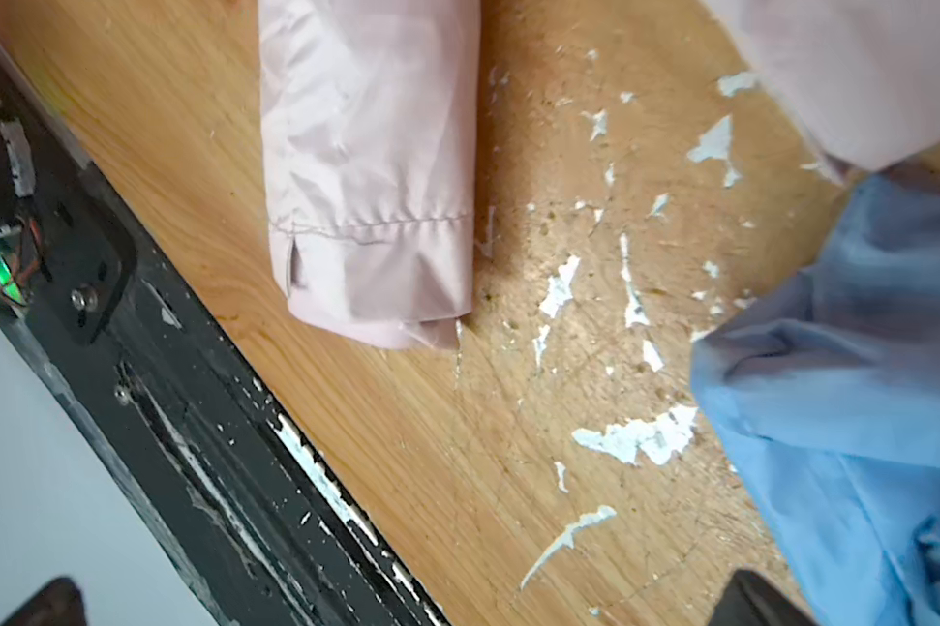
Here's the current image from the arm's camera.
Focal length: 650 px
Depth aside, aligning with the slack blue sleeve at (x=905, y=325) needs a move of 10 centimetres right and 2 centimetres up.
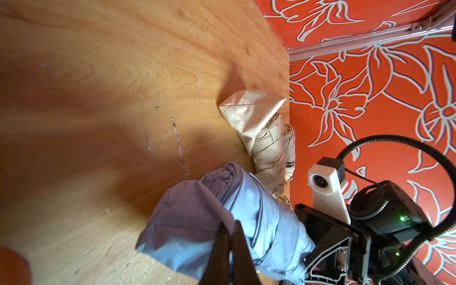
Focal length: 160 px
Depth aside, aligning with the sleeve at (x=182, y=221) needs a move of 3 centimetres left and 0 centimetres up.
